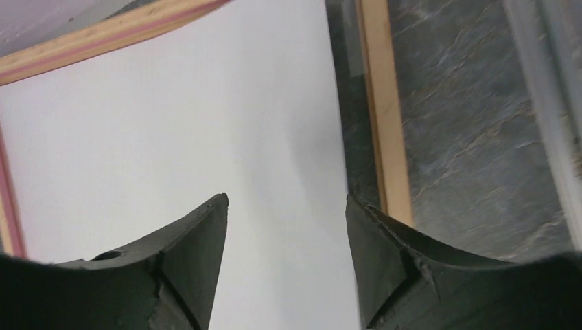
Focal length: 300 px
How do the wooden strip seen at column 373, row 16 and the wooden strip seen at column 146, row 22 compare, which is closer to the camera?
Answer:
The wooden strip seen at column 373, row 16
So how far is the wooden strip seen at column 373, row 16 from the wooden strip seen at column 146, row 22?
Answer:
196 millimetres
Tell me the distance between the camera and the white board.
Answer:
302 millimetres
